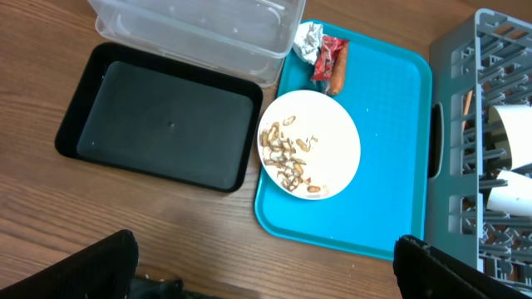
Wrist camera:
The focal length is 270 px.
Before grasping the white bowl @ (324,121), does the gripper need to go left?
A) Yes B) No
B)
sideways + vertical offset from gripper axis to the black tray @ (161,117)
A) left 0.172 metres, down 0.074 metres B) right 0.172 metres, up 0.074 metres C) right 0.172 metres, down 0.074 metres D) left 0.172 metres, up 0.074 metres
A)
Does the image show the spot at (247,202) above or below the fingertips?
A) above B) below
A)
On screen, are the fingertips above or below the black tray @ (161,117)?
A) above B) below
B)
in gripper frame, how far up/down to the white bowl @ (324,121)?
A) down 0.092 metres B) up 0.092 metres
A)
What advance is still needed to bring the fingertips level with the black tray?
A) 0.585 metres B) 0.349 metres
B)
